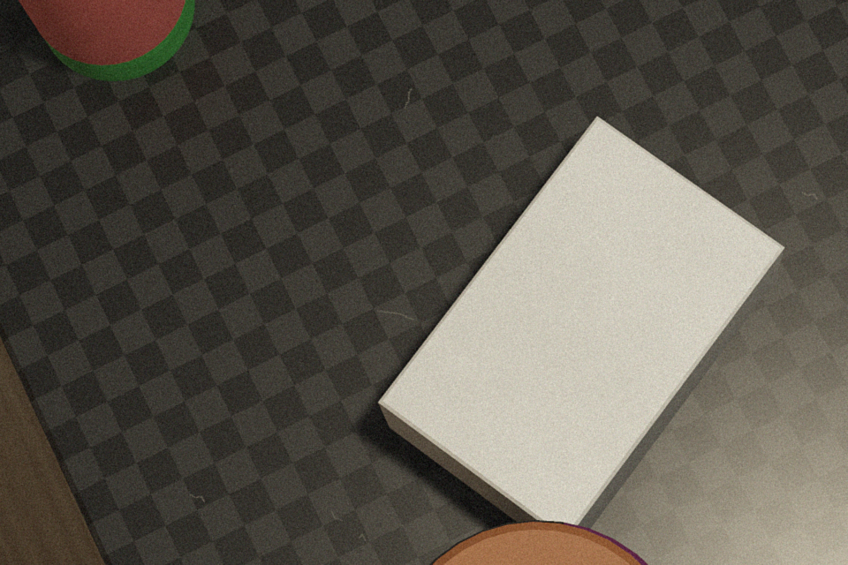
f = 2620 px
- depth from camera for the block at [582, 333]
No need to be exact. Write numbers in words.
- Sixty-six centimetres
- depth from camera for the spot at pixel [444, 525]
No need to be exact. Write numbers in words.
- Sixty-nine centimetres
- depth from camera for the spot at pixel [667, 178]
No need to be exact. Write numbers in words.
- Sixty-seven centimetres
